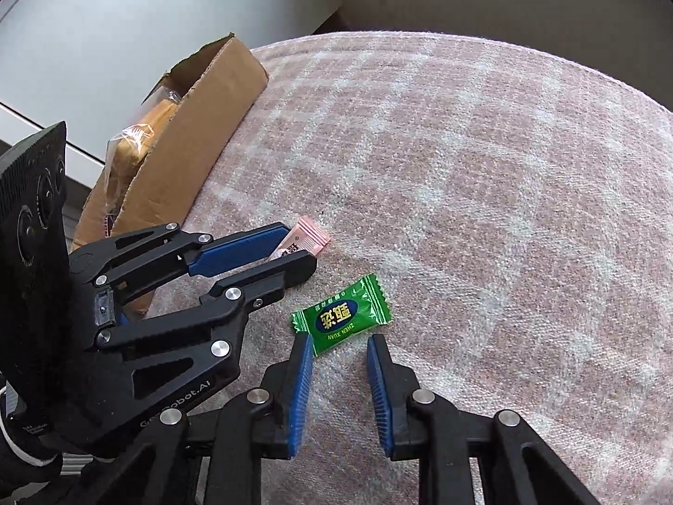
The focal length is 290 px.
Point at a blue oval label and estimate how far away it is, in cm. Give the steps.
Location: (338, 314)
Opposite edges: (315, 326), (357, 305)
Size in pixels = sqrt((357 - 315)^2 + (326 - 305)^2) = 47 px
True size: about 2.2 cm
Depth = focal length * true size / size in pixels = 290 * 2.2 / 47 = 13.6 cm
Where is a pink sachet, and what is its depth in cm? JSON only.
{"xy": [307, 236], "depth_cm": 15.4}
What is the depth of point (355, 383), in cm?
12.5
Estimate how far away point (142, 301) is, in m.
0.200
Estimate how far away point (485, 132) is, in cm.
13.1
